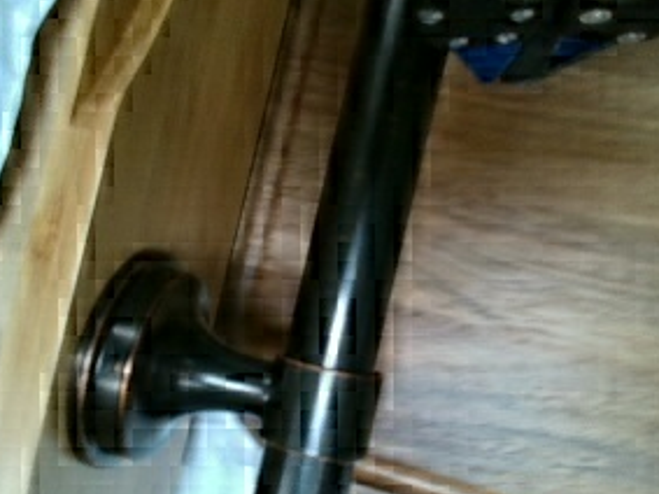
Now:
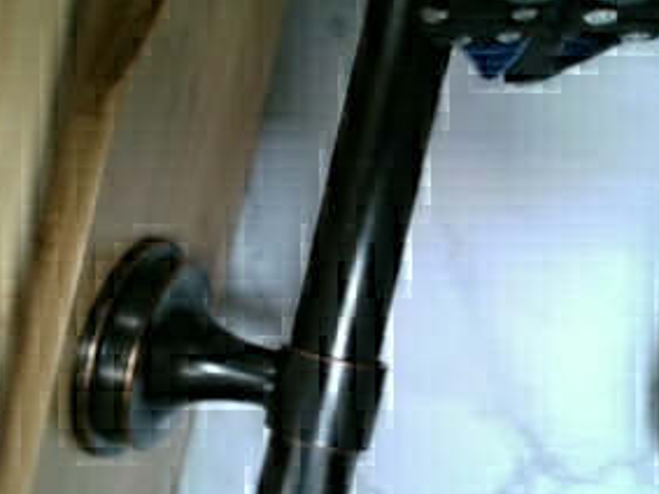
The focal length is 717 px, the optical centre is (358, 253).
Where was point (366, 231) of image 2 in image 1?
moved
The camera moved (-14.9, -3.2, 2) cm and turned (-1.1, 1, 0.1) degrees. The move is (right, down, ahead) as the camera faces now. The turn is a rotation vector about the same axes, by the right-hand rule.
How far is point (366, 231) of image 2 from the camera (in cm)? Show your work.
In image 1: it moved, so can't triangulate
Depth by eye ≈ 14.0 cm
